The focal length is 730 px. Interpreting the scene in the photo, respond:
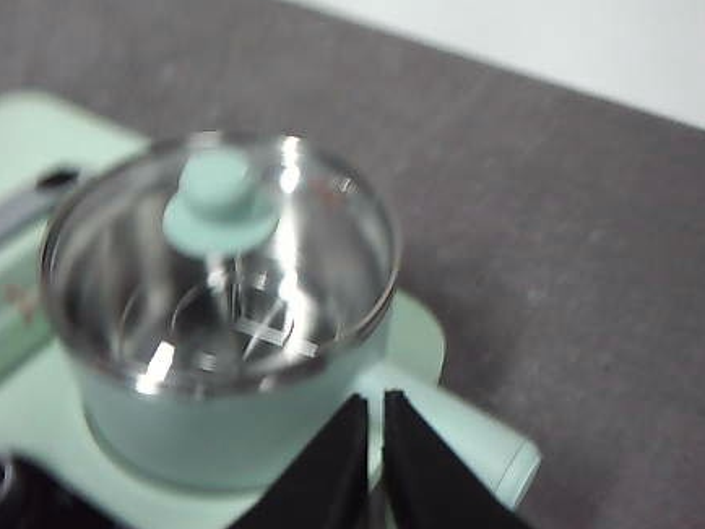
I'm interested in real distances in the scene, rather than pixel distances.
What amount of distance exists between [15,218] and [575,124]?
483mm

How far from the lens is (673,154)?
24.88 inches

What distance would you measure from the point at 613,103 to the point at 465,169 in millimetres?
188

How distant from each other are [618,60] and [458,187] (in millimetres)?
223

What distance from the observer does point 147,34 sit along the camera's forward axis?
740 millimetres

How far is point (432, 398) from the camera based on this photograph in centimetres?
30.3

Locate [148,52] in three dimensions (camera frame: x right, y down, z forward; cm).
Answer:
(-19.9, -20.7, 71.6)

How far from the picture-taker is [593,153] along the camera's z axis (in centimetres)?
62.9

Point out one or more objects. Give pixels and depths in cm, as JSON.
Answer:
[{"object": "steamer", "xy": [228, 326], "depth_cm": 35.6}]

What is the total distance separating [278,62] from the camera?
714 millimetres

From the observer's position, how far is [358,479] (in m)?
0.101

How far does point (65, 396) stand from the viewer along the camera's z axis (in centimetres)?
37.4

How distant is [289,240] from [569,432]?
20.7 centimetres

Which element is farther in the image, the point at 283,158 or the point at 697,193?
the point at 697,193

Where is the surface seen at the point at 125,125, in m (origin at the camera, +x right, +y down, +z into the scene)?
(-0.193, -0.119, 0.628)

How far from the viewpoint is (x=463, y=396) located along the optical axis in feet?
1.469

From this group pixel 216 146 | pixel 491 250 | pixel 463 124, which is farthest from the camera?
pixel 463 124

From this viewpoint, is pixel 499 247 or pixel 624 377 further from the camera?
pixel 499 247
